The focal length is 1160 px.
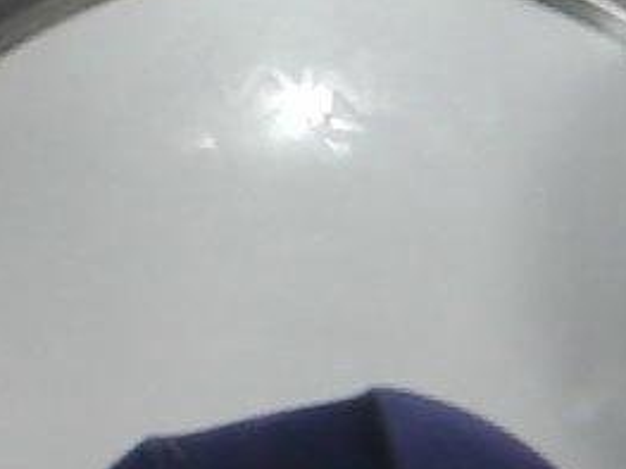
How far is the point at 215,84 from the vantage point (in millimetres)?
329

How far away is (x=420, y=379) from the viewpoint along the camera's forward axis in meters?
0.316

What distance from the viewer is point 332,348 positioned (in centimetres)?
31.7

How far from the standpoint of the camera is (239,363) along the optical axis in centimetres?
31.7

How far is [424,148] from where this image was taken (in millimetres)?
326

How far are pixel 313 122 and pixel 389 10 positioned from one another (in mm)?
38

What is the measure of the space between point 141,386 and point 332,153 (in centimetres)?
8.3

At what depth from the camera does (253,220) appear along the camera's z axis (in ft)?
1.060

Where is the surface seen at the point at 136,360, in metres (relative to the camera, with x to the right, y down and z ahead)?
(-0.048, 0.034, 0.317)

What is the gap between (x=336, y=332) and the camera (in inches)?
12.51

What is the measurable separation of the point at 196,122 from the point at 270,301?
0.054 m

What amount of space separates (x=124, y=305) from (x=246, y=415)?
4.5 centimetres

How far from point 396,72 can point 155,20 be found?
0.069 metres

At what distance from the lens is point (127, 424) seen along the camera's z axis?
1.033ft

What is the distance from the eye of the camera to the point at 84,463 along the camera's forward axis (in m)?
0.314

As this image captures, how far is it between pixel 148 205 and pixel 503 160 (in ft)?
0.325

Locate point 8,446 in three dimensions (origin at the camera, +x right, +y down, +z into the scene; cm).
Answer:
(-8.2, 5.7, 31.4)

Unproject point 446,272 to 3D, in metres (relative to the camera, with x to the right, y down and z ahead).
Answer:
(0.037, 0.011, 0.320)
